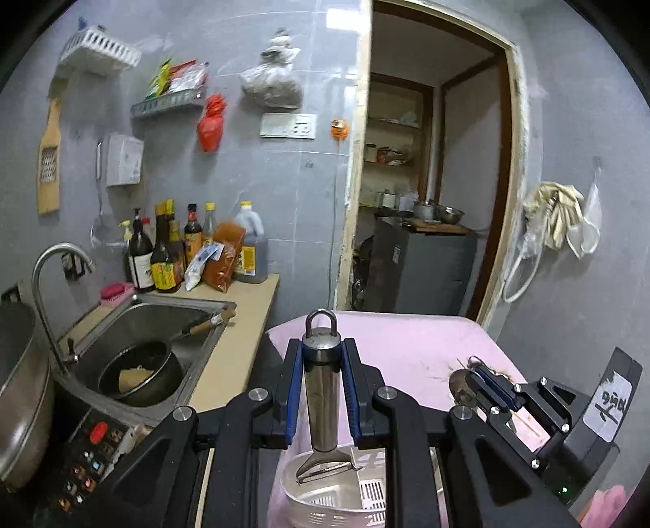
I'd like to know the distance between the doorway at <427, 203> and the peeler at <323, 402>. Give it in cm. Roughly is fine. 162 centimeters
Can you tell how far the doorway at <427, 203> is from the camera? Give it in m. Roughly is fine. About 1.47 meters from the camera.
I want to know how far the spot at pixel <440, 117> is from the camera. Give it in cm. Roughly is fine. Roughly 156 centimeters from the viewpoint.
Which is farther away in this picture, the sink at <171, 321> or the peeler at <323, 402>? The sink is the more distant one.
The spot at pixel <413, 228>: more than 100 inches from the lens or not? No
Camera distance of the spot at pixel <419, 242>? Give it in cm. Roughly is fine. I'd estimate 121 centimeters.
